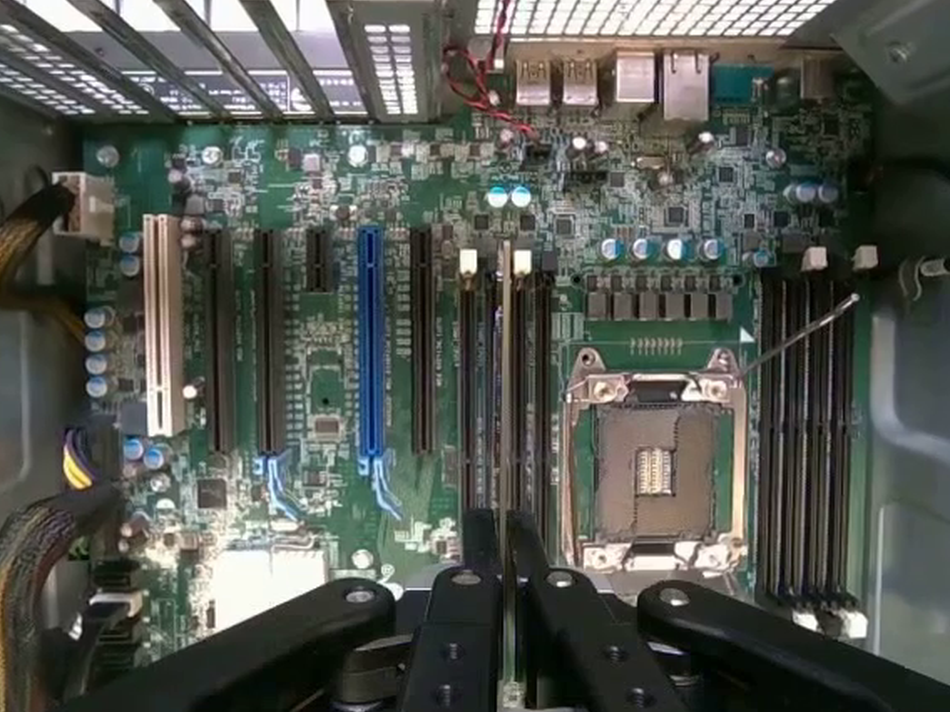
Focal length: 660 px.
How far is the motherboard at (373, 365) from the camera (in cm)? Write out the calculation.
Physical size: about 31.7 cm
Edges: (87, 386), (866, 331)
Size in pixels = sqrt((866 - 87)^2 + (386 - 331)^2) = 781 px
Depth = focal length * physical size / size in pixels = 660 * 31.7 / 781 = 26.8 cm
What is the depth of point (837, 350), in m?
0.268
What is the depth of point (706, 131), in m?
0.257
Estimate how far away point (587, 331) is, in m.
0.270
